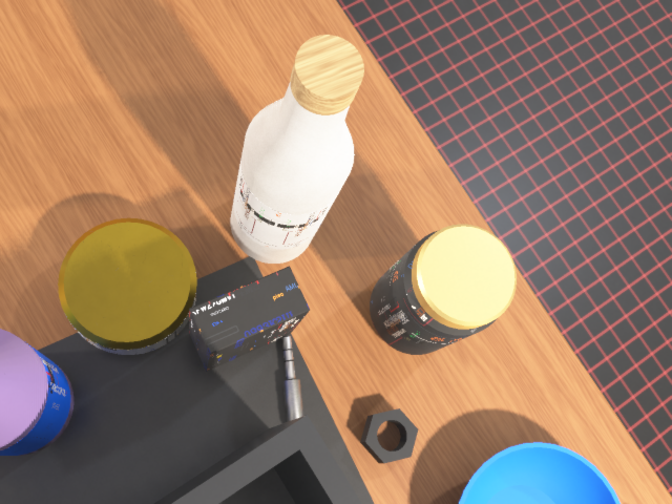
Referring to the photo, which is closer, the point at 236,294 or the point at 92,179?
the point at 236,294

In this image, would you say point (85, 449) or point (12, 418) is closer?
point (12, 418)

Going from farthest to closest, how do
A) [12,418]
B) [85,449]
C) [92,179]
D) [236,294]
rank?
[92,179]
[85,449]
[236,294]
[12,418]

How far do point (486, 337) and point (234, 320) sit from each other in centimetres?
20.7

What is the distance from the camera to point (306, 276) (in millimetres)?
544

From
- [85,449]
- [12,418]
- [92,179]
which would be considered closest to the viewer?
[12,418]

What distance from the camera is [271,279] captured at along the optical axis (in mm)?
445

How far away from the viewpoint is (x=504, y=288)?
1.456ft

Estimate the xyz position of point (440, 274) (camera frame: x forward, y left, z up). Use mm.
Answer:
(439, -59, -13)

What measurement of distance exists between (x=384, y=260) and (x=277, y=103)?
197 millimetres

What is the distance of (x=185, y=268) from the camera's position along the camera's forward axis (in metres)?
0.49

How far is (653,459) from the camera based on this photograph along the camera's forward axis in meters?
1.26

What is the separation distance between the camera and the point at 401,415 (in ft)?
1.69

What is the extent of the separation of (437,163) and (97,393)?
0.959ft

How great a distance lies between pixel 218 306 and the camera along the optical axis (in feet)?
1.43

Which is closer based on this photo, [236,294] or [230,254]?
[236,294]

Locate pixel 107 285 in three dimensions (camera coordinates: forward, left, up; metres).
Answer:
(0.482, 0.142, -0.021)

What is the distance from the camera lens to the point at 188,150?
0.55m

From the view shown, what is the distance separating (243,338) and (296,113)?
142mm

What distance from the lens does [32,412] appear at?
38.1 cm

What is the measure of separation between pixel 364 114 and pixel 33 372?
311mm

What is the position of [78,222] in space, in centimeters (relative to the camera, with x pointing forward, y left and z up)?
(52.5, 17.5, 2.0)

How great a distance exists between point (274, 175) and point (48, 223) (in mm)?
203
